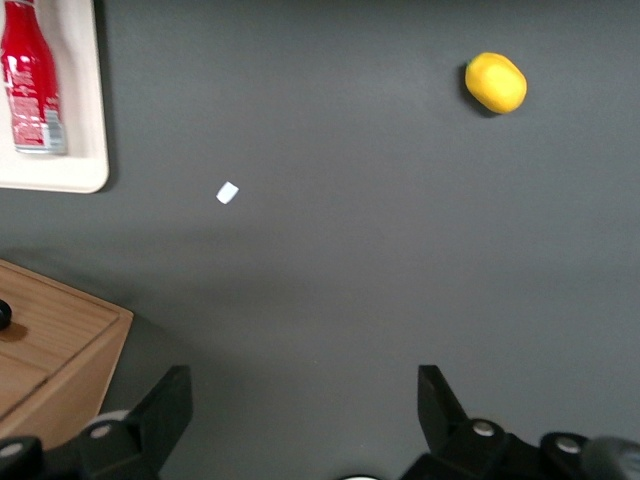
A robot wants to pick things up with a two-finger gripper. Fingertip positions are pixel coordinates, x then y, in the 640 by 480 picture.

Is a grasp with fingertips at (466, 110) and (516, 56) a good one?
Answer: Yes

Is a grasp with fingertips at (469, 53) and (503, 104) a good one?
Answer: No

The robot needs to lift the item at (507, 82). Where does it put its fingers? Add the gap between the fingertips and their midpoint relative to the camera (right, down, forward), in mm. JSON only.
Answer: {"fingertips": [[469, 106], [513, 60]], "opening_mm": 72, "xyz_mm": [205, -193, 472]}

